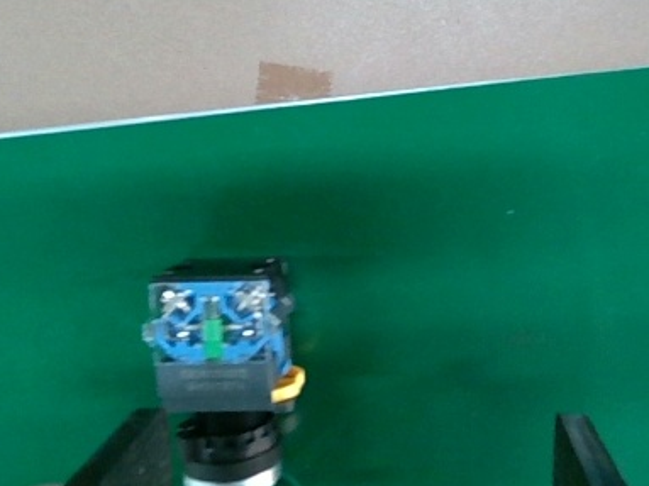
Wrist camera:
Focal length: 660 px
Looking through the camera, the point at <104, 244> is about 211 millimeters away.
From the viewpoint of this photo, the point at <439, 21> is 250 millimeters away.
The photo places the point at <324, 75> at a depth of 261 millimeters.
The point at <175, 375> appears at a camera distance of 175 millimeters.
